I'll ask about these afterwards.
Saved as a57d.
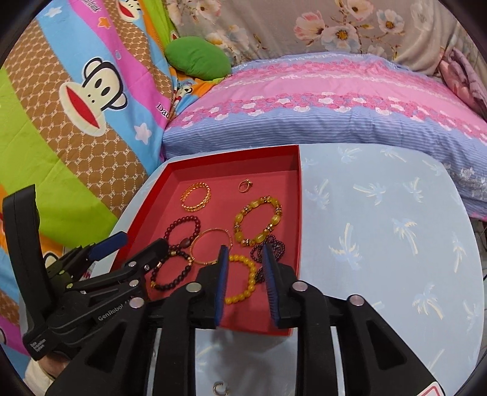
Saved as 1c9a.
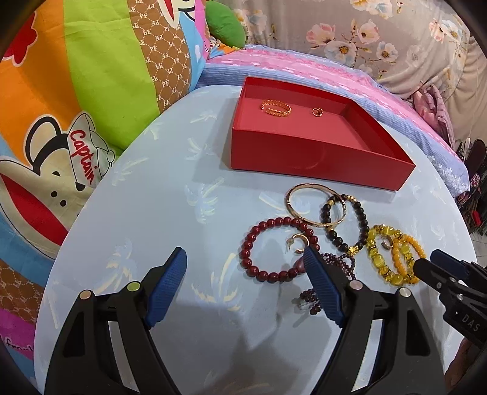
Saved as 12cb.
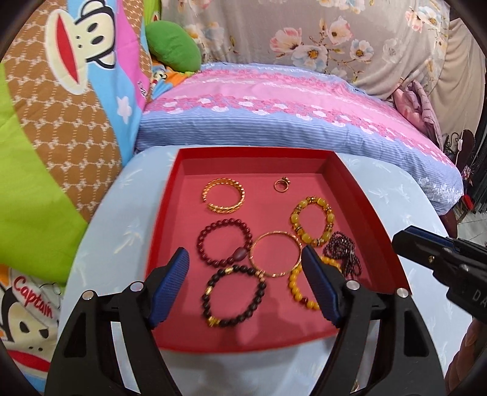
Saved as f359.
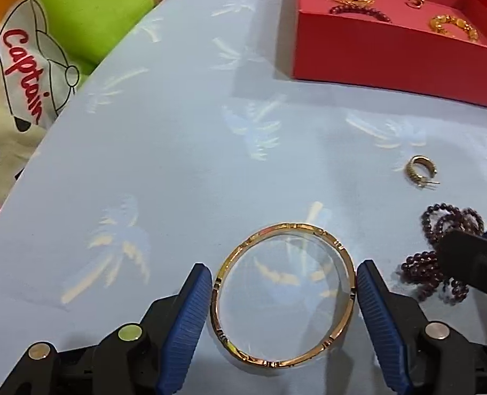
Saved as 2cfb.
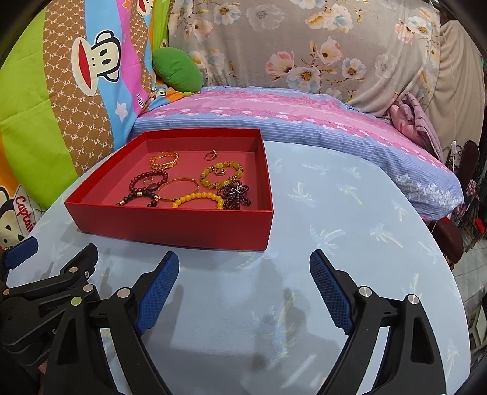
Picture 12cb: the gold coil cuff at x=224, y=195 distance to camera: 25.8cm.
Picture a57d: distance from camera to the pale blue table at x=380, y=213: 19.9cm.
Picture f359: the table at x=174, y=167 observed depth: 16.5cm.
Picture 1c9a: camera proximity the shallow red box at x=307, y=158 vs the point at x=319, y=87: The shallow red box at x=307, y=158.
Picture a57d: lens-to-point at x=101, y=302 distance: 8.1cm.
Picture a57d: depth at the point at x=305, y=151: 31.8cm.
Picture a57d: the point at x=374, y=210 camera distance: 20.4cm.
